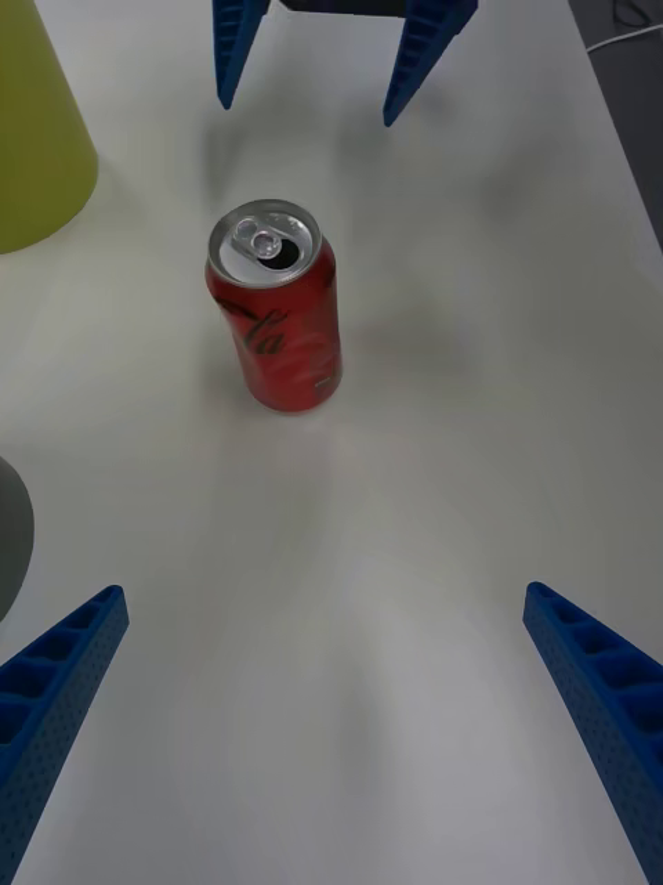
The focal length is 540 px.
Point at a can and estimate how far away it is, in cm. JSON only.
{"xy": [275, 281], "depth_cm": 23.5}
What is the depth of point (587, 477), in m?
0.31
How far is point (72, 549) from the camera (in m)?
0.32
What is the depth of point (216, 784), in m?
0.27
